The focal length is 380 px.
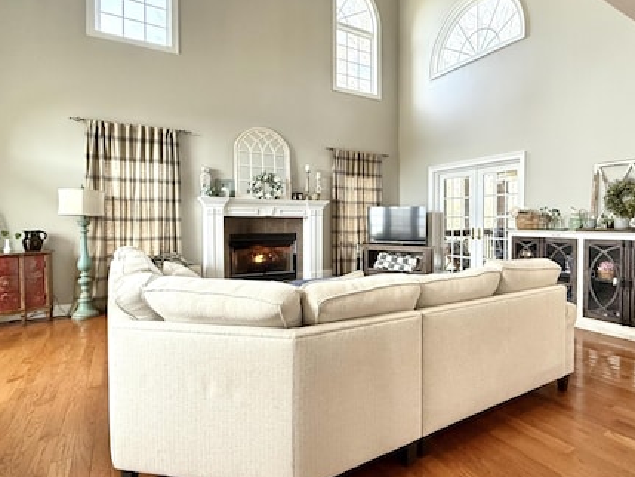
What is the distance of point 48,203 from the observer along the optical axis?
5081 mm

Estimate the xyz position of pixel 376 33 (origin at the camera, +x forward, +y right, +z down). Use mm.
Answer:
(6833, 1140, -3820)

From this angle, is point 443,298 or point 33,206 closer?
point 443,298

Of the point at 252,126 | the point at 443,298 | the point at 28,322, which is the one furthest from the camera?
the point at 252,126

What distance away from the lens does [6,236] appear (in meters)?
4.80

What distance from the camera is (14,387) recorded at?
9.63 feet

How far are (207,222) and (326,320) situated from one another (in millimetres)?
4472

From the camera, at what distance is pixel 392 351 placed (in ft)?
5.29

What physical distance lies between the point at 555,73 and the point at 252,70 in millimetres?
4340

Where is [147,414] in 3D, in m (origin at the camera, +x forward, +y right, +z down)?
(1.59, -0.63, 0.67)

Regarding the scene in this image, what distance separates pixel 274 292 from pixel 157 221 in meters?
4.45

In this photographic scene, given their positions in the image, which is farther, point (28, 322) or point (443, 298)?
point (28, 322)

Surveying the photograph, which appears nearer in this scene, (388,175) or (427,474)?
(427,474)

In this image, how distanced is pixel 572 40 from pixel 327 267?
477 centimetres

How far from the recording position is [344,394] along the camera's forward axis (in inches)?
59.4

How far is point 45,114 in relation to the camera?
16.5 ft

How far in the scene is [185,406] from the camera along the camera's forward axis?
5.06ft

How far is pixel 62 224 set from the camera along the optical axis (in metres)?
5.15

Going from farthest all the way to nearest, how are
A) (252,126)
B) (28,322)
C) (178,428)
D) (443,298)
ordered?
(252,126), (28,322), (443,298), (178,428)

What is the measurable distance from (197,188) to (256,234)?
108 cm

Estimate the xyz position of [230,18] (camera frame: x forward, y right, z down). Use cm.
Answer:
(585, -125, -330)

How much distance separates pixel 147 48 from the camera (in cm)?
543

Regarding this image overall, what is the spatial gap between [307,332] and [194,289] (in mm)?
485
